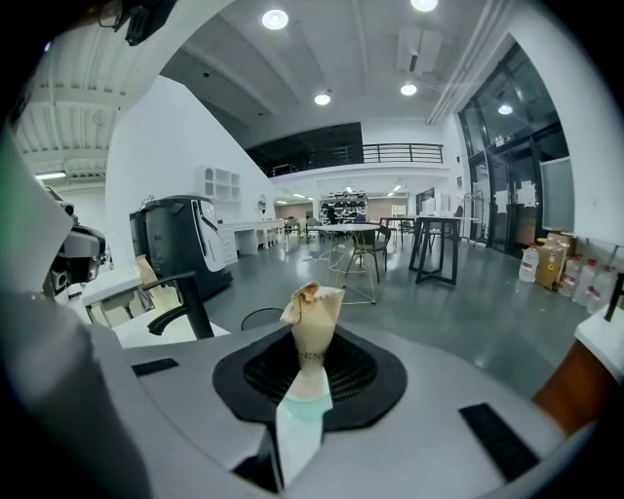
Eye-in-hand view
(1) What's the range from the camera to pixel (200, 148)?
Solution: Around 6.9 ft.
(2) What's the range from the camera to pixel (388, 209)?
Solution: Around 29.2 ft.
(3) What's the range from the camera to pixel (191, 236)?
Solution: Around 3.8 ft.
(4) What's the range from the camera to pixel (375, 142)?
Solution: Around 15.9 ft.
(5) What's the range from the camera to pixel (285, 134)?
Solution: Around 18.3 ft.
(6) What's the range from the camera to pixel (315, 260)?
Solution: Around 8.5 ft.
